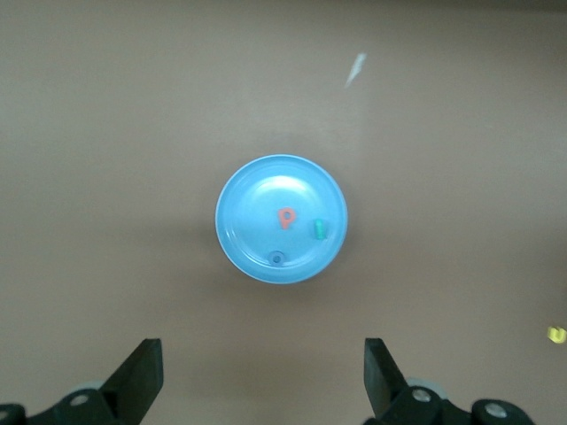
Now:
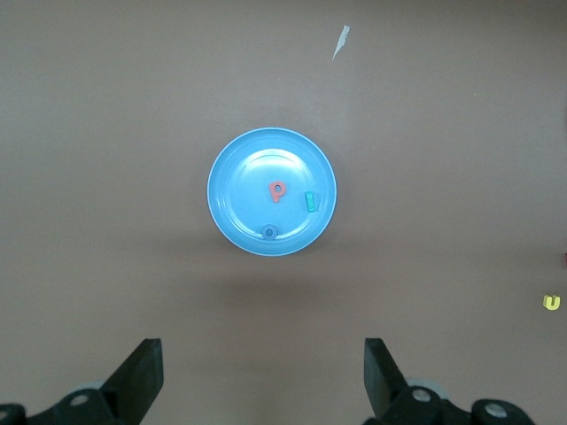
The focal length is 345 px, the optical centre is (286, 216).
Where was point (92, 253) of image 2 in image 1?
[95, 275]
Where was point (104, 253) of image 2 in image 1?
[107, 275]
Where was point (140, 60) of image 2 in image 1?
[151, 81]
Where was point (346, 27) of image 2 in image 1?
[361, 55]
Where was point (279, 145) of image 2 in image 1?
[290, 172]
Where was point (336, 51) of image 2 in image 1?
[349, 79]
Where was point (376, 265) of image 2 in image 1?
[382, 293]
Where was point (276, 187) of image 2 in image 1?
[286, 213]
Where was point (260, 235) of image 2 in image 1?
[268, 262]
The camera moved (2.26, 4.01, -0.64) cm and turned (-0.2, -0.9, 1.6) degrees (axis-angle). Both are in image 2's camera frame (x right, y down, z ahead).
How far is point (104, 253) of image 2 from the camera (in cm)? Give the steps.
Same point in image 1: (107, 275)
Lens distortion: small
Corrected for the turn = (107, 275) rotated by (0.2, 0.9, -1.6) degrees = (116, 278)
Disparity in y = 278 − 253 = 25 px
Pixels from centre = 278 − 216 = 62 px
Depth = (focal length × move down − pixels from centre × move ahead) / disparity = (345 × 4.01 − 62 × (-0.64)) / 25 = (1383.45 − (-39.68)) / 25 = 1423.13 / 25 = 56.9 cm
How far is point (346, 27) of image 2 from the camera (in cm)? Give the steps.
Same point in image 1: (361, 55)
Lens distortion: small
Corrected for the turn = (361, 55) rotated by (0.2, 0.9, -1.6) degrees = (362, 51)
Disparity in y = 51 − 27 = 24 px
Pixels from centre = 51 − 216 = -165 px
Depth = (focal length × move down − pixels from centre × move ahead) / disparity = (345 × 4.01 − (-165) × (-0.64)) / 24 = (1383.45 − 105.6) / 24 = 1277.85 / 24 = 53.2 cm
